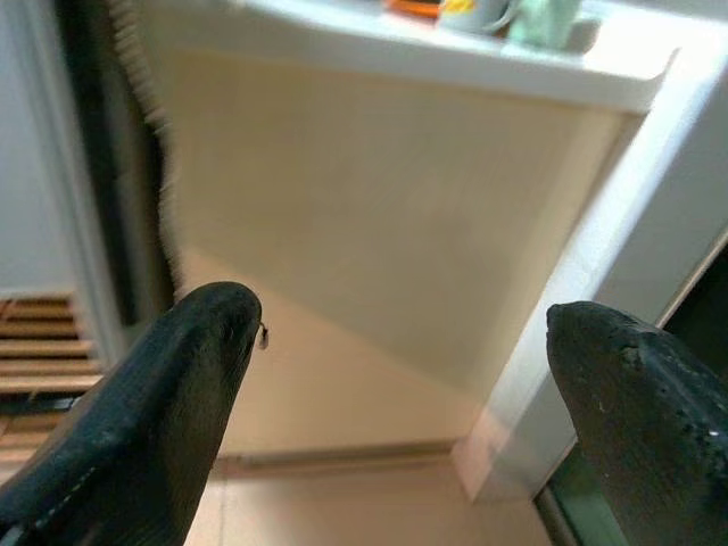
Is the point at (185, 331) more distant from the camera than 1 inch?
yes
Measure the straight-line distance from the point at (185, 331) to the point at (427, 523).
36.3 inches
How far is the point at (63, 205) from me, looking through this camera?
7.2 inches
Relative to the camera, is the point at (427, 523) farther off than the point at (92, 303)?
yes
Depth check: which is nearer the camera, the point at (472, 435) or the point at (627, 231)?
the point at (627, 231)
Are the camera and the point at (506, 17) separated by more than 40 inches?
no
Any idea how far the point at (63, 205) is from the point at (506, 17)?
21.7 inches
